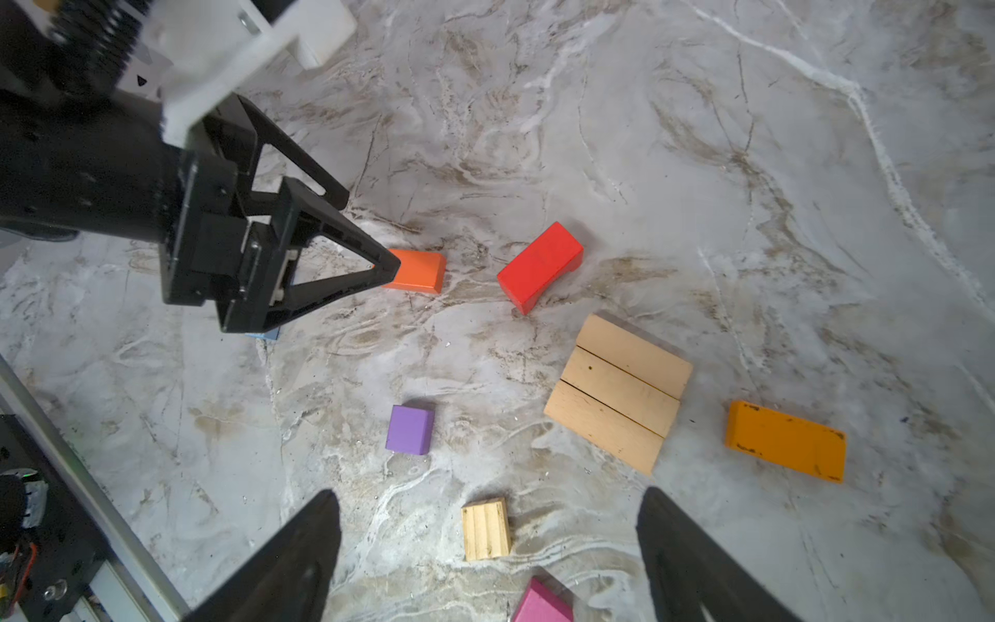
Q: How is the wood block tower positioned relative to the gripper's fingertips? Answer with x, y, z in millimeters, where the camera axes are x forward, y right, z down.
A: (142, 89, 3)
